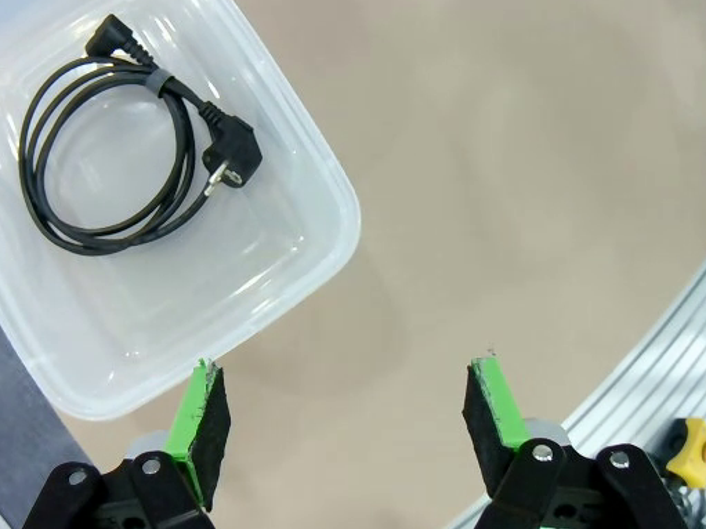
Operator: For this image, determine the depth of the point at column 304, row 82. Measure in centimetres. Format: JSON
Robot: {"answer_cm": 38.9}
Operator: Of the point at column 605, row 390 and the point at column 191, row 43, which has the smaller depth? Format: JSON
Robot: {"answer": "point at column 191, row 43"}
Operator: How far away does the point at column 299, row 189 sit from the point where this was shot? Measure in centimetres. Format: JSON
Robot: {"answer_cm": 37.7}
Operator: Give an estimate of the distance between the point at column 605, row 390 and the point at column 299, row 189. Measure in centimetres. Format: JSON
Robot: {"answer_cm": 47.0}
